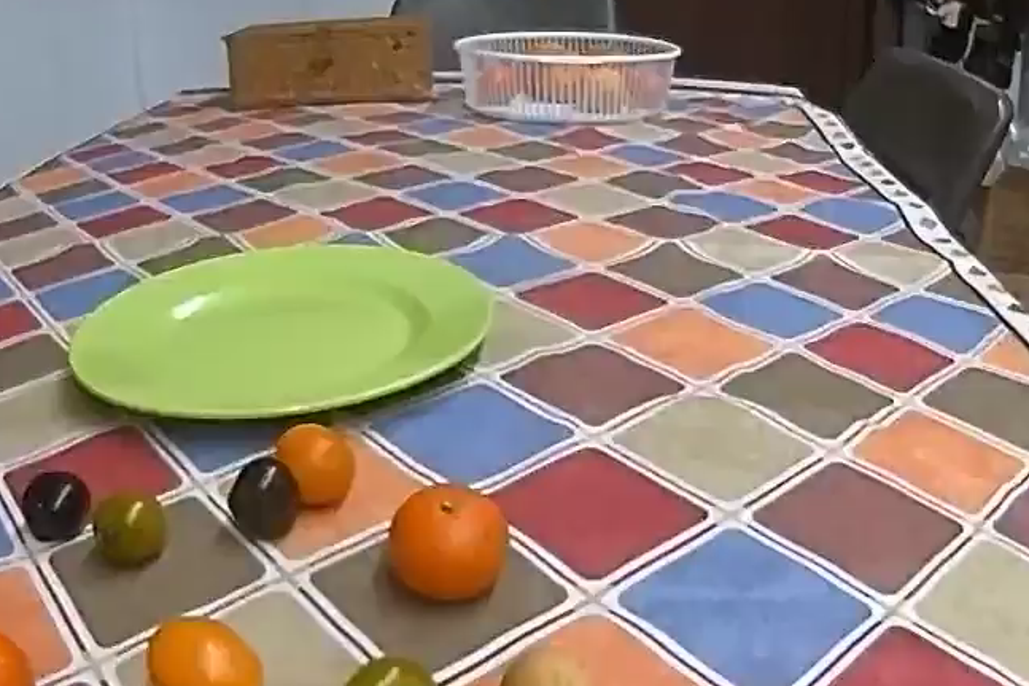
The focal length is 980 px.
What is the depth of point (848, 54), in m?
2.343
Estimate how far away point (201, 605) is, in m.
0.325
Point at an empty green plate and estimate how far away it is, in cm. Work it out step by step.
Position in the image: (283, 327)
Endpoints: (67, 353), (491, 313)
Apparent span = sqrt((491 - 67)^2 + (353 - 313)^2) = 426 px
Real span: about 21.6 cm
Depth = focal length * real span / apparent span = 980 * 21.6 / 426 = 49.7 cm
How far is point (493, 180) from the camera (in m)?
0.789
